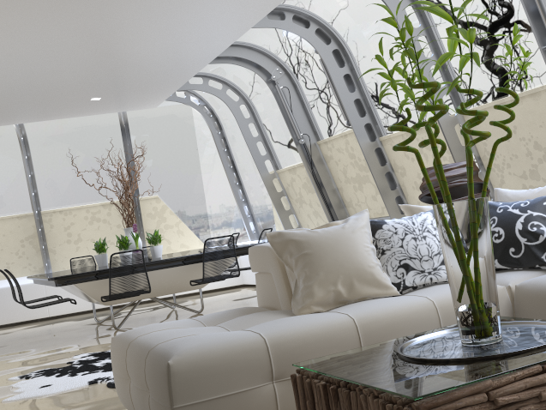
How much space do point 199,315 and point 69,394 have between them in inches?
155

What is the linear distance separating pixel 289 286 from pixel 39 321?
9.01 metres

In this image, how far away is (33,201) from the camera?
1226cm

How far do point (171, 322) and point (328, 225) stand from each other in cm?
106

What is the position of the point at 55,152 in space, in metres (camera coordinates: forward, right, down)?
(12.34, -3.45, -0.84)

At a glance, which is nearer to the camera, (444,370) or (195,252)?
(444,370)

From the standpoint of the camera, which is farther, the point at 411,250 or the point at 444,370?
the point at 411,250

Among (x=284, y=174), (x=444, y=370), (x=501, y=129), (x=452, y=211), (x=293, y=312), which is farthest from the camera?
(x=284, y=174)

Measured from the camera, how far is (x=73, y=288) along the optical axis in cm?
912

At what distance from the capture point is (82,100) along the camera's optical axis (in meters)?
9.98

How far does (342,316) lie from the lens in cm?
365

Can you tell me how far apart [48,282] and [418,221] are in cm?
570

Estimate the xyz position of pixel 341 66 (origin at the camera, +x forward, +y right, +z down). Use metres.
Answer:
(8.44, 0.77, -1.55)

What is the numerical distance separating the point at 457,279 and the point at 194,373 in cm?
124

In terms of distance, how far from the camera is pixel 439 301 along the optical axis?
379 cm

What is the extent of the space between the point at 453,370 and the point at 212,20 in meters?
5.31

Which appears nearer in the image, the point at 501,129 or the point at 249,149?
the point at 501,129

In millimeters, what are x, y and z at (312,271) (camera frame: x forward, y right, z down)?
(4010, 209, 350)

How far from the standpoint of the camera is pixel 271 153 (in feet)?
37.0

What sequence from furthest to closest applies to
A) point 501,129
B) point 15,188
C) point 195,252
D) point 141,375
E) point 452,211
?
point 15,188 > point 195,252 > point 501,129 > point 141,375 > point 452,211

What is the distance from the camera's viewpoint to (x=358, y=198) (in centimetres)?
943

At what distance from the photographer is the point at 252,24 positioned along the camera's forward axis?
7.37 m

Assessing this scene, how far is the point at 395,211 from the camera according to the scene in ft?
27.8
